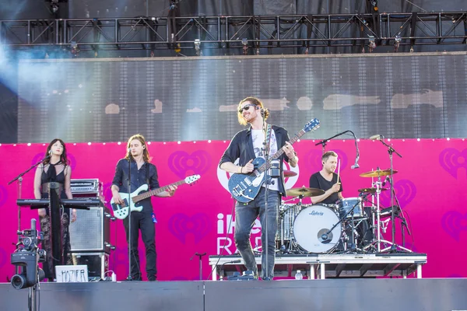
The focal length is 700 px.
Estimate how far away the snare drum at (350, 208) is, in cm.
894.5
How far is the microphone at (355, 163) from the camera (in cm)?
881.2
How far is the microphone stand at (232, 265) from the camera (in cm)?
821.9
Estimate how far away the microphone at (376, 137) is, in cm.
906.2
